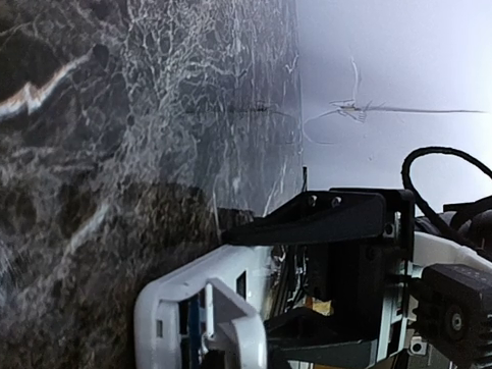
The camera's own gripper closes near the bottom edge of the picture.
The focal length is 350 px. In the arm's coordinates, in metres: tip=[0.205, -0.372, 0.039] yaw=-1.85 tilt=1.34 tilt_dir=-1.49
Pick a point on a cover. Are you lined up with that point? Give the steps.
Cover: at (241, 339)
Where the gripper would land if it went straight down: (150, 346)
Offset right in the image ≈ -0.017 m, after correcting for the viewing angle (in raw pixels, the point is right of the landing spot)
Offset up in the image ≈ 0.018 m
Image right, in the arm's axes = (cos(yaw), sin(yaw)) = (cos(-1.85), sin(-1.85)) = (-0.276, -0.961)
Image up, in the arm's axes = (-sin(yaw), cos(yaw)) = (0.961, -0.276)
Move = offset right × image right + offset up × image up = -0.017 × (-0.276, -0.961) + 0.018 × (0.961, -0.276) = (0.022, 0.011) m
New position = tip + move = (0.205, -0.372) + (0.022, 0.011) = (0.227, -0.361) m
Length of the move = √(0.022² + 0.011²) = 0.025 m
Lined up (within 0.02 m)? 0.025 ≥ 0.02, so no
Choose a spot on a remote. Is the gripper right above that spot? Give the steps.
Remote: at (158, 339)
Where the gripper would land if it went straight down: (150, 346)
Offset right in the image ≈ -0.011 m, after correcting for the viewing angle (in raw pixels, the point is right of the landing spot)
Offset up in the image ≈ 0.010 m
Image right, in the arm's axes = (cos(yaw), sin(yaw)) = (cos(-1.85), sin(-1.85)) = (-0.276, -0.961)
Image up, in the arm's axes = (-sin(yaw), cos(yaw)) = (0.961, -0.276)
Move = offset right × image right + offset up × image up = -0.011 × (-0.276, -0.961) + 0.010 × (0.961, -0.276) = (0.013, 0.008) m
New position = tip + move = (0.205, -0.372) + (0.013, 0.008) = (0.218, -0.364) m
Length of the move = √(0.013² + 0.008²) = 0.015 m
Lined up (within 0.02 m)? 0.015 < 0.02, so yes
